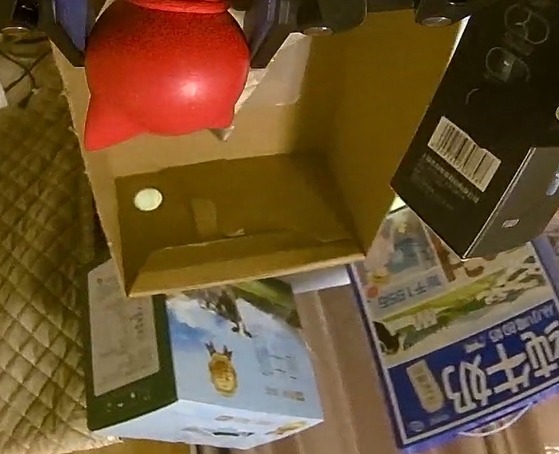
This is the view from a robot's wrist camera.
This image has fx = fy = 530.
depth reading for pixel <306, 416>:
622mm
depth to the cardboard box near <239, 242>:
453mm
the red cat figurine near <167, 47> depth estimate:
113mm
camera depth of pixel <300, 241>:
461mm
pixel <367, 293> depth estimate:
622mm
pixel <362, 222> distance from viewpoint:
458mm
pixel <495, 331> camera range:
549mm
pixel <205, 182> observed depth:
485mm
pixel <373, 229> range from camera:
439mm
